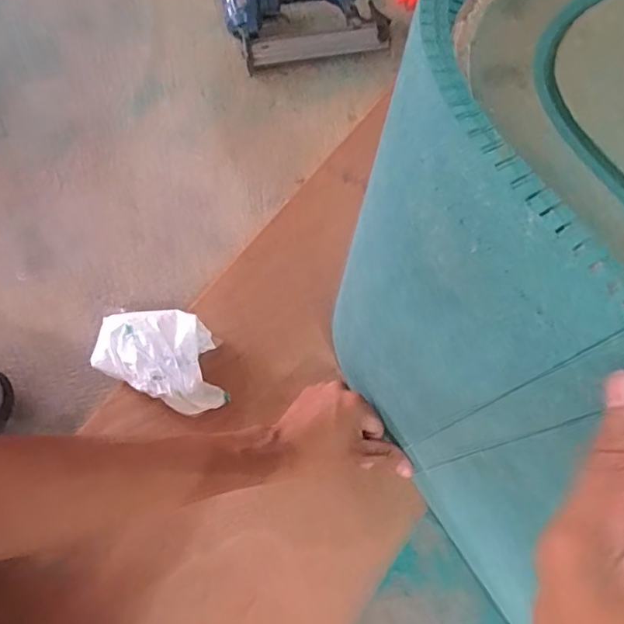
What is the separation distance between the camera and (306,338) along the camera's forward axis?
0.598m

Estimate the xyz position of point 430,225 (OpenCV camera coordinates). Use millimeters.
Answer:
(58, -43, 269)

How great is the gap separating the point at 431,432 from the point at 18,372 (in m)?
0.450

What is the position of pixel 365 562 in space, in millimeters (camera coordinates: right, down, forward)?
(51, 238, 524)

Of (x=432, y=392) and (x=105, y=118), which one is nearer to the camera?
(x=432, y=392)

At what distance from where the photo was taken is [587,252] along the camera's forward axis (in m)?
0.198

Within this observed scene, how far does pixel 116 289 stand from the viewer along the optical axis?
2.064ft

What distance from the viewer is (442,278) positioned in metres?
0.283

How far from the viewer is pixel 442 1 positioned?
241 mm

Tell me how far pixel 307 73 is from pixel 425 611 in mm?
664

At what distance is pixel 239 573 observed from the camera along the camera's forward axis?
51.3cm

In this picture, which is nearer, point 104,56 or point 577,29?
point 577,29

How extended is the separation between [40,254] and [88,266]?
6.0 cm

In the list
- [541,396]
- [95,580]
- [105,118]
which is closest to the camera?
[541,396]

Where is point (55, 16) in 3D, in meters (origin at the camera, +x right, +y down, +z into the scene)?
(-0.403, -0.464, 0.811)

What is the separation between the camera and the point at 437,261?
0.914 feet

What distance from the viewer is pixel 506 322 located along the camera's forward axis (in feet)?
0.831

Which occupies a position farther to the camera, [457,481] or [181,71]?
[181,71]

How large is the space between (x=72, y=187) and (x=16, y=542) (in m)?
0.471

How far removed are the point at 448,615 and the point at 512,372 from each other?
0.359 meters

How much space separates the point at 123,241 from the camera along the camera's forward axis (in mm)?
647

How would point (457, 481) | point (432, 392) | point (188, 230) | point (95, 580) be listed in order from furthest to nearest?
point (188, 230) > point (95, 580) > point (457, 481) > point (432, 392)

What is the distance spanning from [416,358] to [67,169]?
1.793 feet
